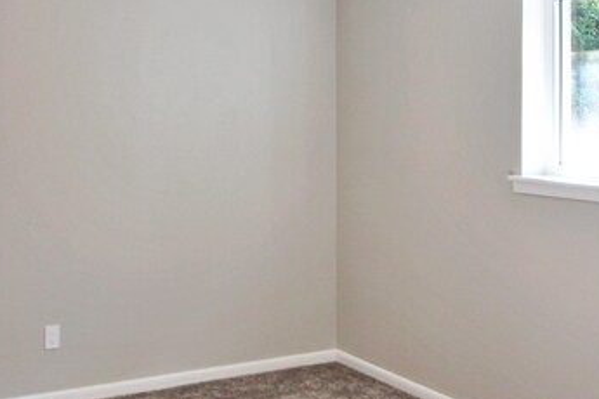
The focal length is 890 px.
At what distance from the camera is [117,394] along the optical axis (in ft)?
14.5

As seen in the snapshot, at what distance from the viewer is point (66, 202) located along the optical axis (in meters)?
4.27

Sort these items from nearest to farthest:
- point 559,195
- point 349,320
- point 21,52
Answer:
1. point 559,195
2. point 21,52
3. point 349,320

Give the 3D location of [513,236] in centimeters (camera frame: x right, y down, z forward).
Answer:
(91, 16, 374)

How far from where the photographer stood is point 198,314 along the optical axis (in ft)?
15.2

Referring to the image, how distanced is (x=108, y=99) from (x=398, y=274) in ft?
5.46

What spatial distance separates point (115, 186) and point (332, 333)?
58.7 inches

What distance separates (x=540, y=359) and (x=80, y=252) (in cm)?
219

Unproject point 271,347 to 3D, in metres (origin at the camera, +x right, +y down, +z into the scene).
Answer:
(-0.15, 0.80, 4.83)

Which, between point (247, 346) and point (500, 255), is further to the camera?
point (247, 346)

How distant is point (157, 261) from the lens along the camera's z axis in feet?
14.8

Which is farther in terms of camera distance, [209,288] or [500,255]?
[209,288]

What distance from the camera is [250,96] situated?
467 centimetres

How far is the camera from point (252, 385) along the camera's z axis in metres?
4.56

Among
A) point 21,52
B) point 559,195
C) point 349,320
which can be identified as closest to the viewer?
point 559,195

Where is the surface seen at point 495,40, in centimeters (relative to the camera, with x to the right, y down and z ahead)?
(84, -68, 377)

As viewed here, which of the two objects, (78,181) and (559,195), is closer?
(559,195)

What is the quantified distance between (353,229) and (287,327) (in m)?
0.64

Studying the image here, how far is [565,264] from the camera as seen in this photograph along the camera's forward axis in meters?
3.48

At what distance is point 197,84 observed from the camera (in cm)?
453

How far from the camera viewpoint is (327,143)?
491 centimetres

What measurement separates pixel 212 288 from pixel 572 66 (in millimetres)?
2132

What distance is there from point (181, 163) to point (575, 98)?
196 cm
